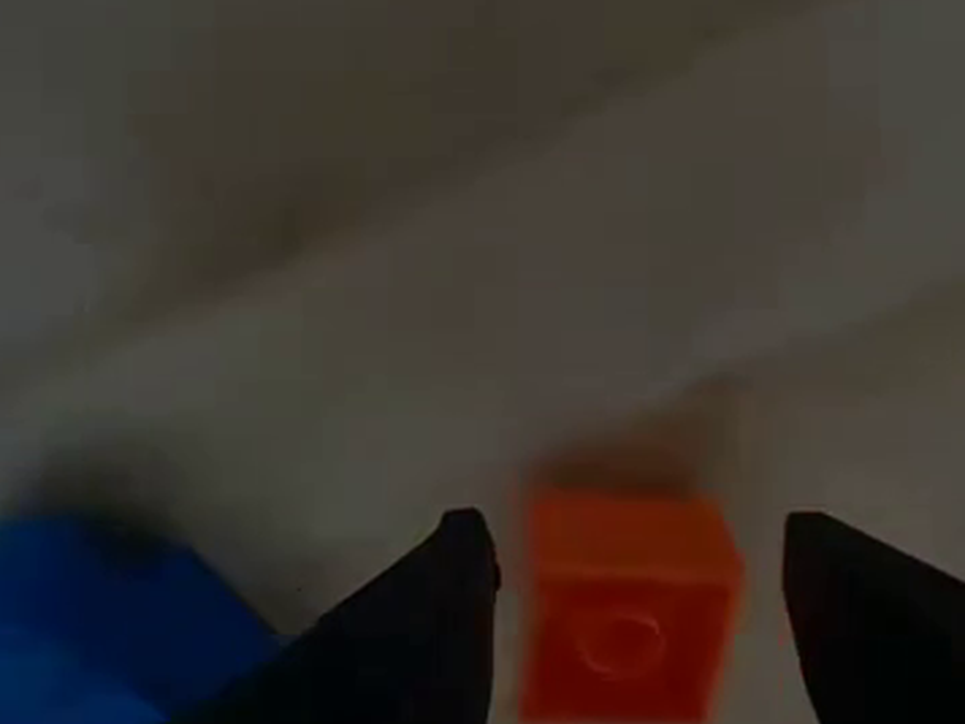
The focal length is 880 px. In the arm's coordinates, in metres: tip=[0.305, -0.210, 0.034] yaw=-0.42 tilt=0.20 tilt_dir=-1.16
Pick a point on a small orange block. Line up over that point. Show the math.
Small orange block: pixel (624, 608)
Going straight down, the gripper lands at: (598, 410)
Error right in the picture ≈ 0.000 m
Error up in the picture ≈ -0.017 m
Picture right, in the arm's axes = (cos(yaw), sin(yaw)) = (cos(-0.42), sin(-0.42)) = (0.913, -0.408)
Picture up, in the arm's axes = (-sin(yaw), cos(yaw)) = (0.408, 0.913)
Move = error right × picture right + error up × picture up = 0.000 × (0.913, -0.408) + (-0.017) × (0.408, 0.913) = (-0.007, -0.016) m
New position = tip + move = (0.305, -0.210) + (-0.007, -0.016) = (0.298, -0.226) m
Distance to move = √((-0.007)² + (-0.016)²) = 0.017 m
Lined up to begin with (within 0.02 m)? 0.017 < 0.02, so yes
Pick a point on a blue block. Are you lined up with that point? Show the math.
Blue block: pixel (74, 625)
Going straight down, the gripper lands at: (598, 410)
Error right in the picture ≈ -0.077 m
Error up in the picture ≈ -0.016 m
Picture right, in the arm's axes = (cos(yaw), sin(yaw)) = (cos(-0.42), sin(-0.42)) = (0.913, -0.408)
Picture up, in the arm's axes = (-sin(yaw), cos(yaw)) = (0.408, 0.913)
Move = error right × picture right + error up × picture up = -0.077 × (0.913, -0.408) + (-0.016) × (0.408, 0.913) = (-0.077, 0.017) m
New position = tip + move = (0.305, -0.210) + (-0.077, 0.017) = (0.228, -0.193) m
Distance to move = √((-0.077)² + 0.017²) = 0.079 m
Lined up (within 0.02 m)? 0.079 ≥ 0.02, so no
